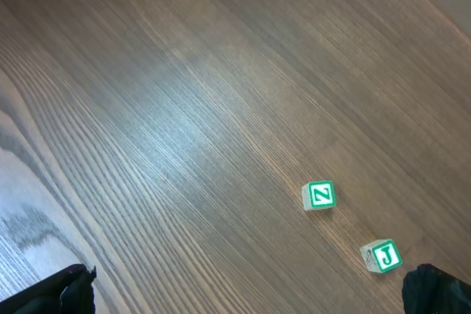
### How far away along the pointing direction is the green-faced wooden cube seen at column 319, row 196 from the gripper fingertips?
257 mm

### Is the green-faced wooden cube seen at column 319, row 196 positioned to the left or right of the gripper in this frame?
Right

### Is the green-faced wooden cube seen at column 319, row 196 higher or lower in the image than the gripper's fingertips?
Higher

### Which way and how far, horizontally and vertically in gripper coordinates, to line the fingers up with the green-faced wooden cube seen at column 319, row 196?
Right by 73 mm and down by 127 mm

